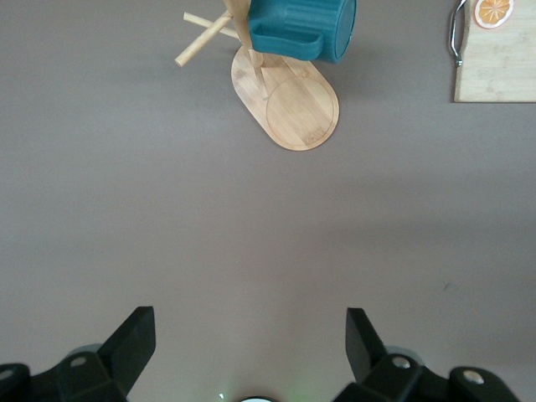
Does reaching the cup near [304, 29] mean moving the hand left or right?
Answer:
Looks like right.
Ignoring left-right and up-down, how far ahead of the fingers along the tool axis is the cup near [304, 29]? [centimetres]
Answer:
Estimated 18.5 cm.
